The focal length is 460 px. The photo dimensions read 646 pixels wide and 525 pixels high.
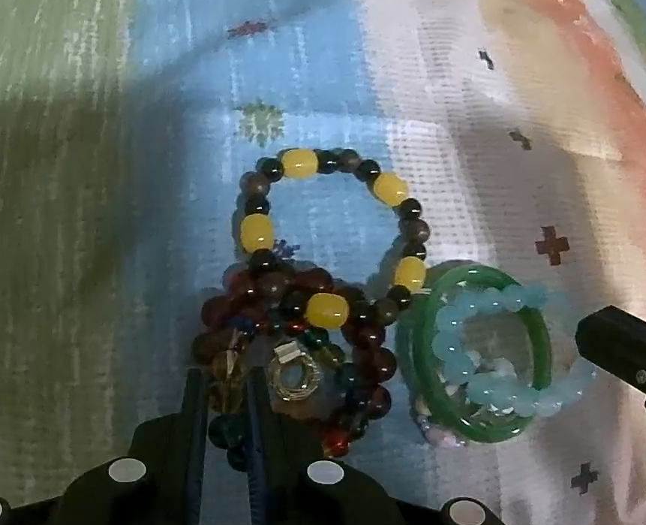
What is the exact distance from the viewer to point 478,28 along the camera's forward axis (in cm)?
25.5

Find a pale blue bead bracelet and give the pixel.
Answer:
(491, 378)

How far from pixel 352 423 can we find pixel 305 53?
162 mm

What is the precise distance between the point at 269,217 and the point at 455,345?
86 millimetres

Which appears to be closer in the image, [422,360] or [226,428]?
[226,428]

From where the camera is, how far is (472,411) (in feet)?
0.56

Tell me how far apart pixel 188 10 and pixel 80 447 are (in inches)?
7.96

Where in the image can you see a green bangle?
[536,336]

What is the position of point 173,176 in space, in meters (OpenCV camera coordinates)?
(-0.056, -0.033, 0.167)

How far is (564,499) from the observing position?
17.8cm

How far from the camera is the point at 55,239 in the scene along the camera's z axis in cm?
14.6

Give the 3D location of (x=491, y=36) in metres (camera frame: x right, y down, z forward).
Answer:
(0.115, -0.142, 0.259)

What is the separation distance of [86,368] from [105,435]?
0.02 m

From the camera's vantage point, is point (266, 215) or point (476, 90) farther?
point (476, 90)

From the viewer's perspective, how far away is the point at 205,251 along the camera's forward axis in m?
0.16

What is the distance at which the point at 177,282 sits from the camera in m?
0.16

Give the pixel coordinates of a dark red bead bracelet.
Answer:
(292, 355)

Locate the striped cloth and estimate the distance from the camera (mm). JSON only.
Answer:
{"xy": [37, 77], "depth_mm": 162}

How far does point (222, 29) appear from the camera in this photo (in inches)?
7.87

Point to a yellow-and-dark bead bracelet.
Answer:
(329, 227)

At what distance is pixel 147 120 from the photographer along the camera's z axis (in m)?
0.17

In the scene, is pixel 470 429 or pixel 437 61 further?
pixel 437 61
